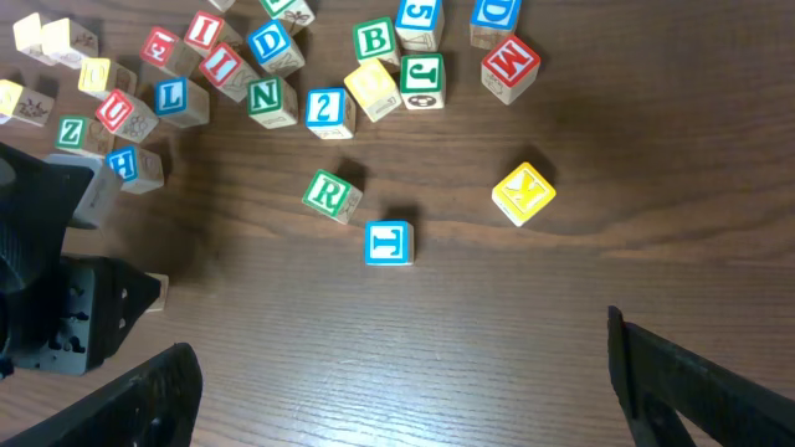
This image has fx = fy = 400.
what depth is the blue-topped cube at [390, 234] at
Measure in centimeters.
28
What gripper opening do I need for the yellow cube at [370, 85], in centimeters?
3
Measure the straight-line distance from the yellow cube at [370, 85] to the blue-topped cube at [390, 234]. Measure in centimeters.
11
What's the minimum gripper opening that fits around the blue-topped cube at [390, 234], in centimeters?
3
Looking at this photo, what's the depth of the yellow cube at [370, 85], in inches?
12
